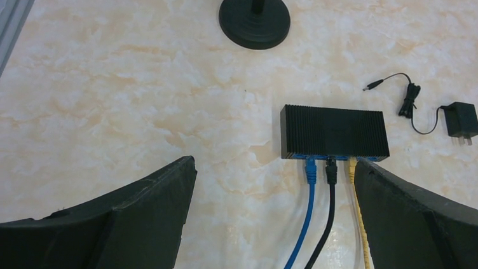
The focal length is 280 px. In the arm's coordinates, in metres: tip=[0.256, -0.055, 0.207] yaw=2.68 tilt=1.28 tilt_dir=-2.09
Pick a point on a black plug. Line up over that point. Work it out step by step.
Black plug: pixel (461, 116)
Where the gripper would land: (241, 209)
Offset right in the image ~ 0.318 m
Offset up in the image ~ 0.138 m
Image right, in the arm's axes = (cos(yaw), sin(yaw)) = (cos(2.68), sin(2.68)) = (-0.895, 0.445)
Image up, in the arm's axes = (-sin(yaw), cos(yaw)) = (-0.445, -0.895)
Move = offset right * image right + offset up * image up = 0.318 * (-0.895, 0.445) + 0.138 * (-0.445, -0.895) = (-0.346, 0.018) m
New position = tip + move = (0.256, -0.055) + (-0.346, 0.018) = (-0.090, -0.037) m
Distance to move = sqrt((-0.346)**2 + 0.018**2) = 0.346 m
Lined up to begin with (within 0.02 m)? 0.346 >= 0.02, so no
